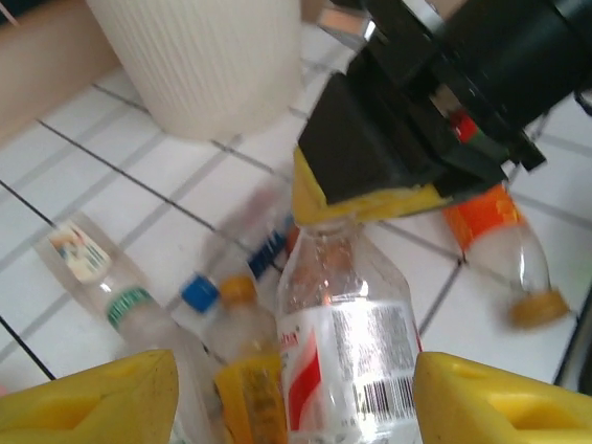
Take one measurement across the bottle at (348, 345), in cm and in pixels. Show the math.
Physical size ≈ 5.9 cm
Endpoints: (280, 349), (419, 342)
Size in the image = √((419 - 280)² + (349 - 342)²) = 139 px
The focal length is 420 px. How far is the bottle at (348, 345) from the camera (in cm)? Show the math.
Depth = focal length × physical size / size in the image = 420 × 5.9 / 139 = 17.8 cm
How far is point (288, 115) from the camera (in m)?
0.540
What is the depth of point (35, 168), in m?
0.543
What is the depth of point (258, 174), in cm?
48.2
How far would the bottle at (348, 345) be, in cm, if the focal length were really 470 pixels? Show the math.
Depth = focal length × physical size / size in the image = 470 × 5.9 / 139 = 19.9 cm
